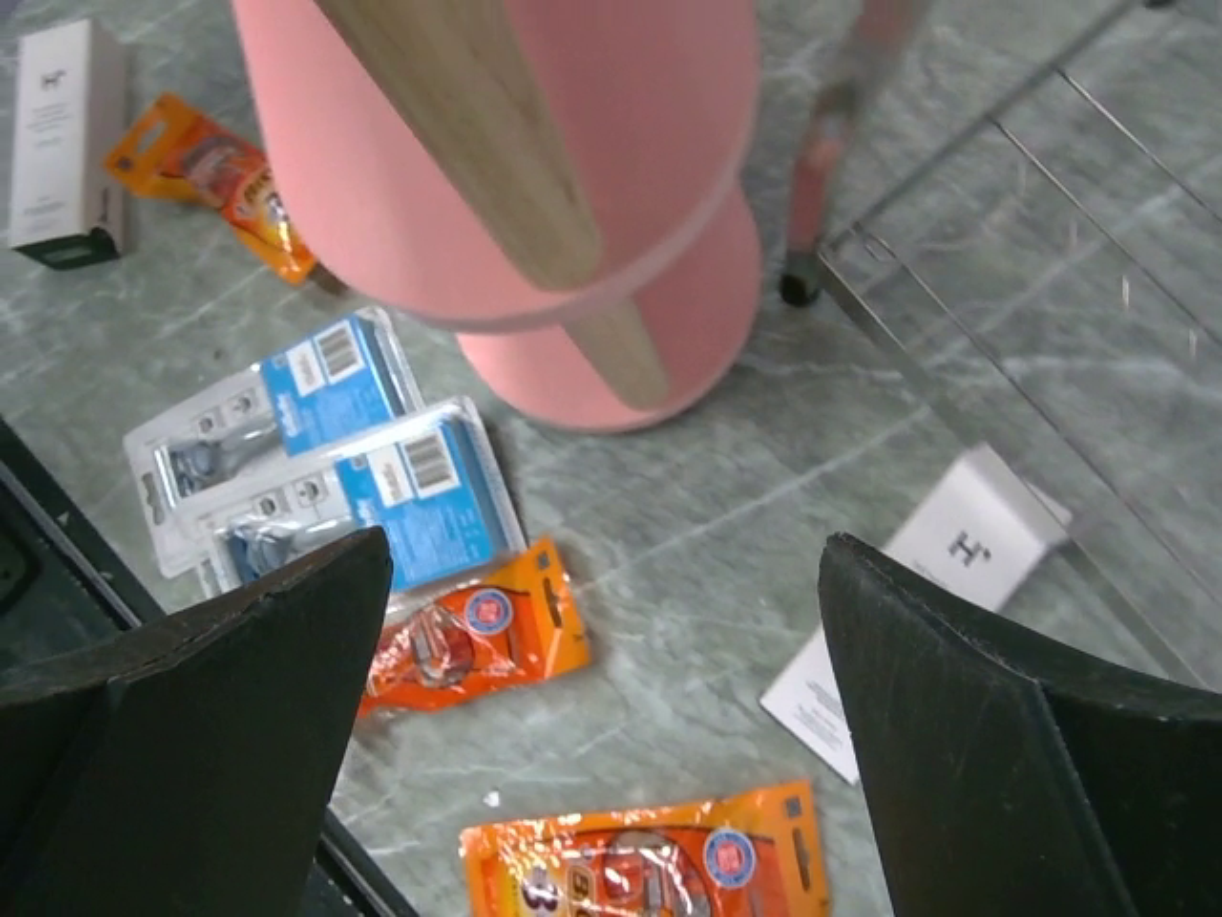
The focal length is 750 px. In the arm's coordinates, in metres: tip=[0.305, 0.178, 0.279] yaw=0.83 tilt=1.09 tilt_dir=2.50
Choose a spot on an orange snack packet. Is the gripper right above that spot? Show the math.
Orange snack packet: at (715, 858)
Spot straight below the gripper: (710, 588)
Gap right in the image ≈ 0.002 m
Gap up in the image ≈ -0.131 m
Image right, in the arm's axes = (cos(yaw), sin(yaw)) = (cos(0.83), sin(0.83)) = (0.675, 0.738)
Image up, in the arm's axes = (-sin(yaw), cos(yaw)) = (-0.738, 0.675)
Move = gap right × image right + gap up × image up = 0.002 × (0.675, 0.738) + (-0.131) × (-0.738, 0.675) = (0.098, -0.087) m
Goal = tip + move = (0.305, 0.178) + (0.098, -0.087) = (0.403, 0.091) m
Distance to move = √(0.098² + (-0.087)²) = 0.131 m
Lined up (within 0.02 m)? 0.131 ≥ 0.02, so no
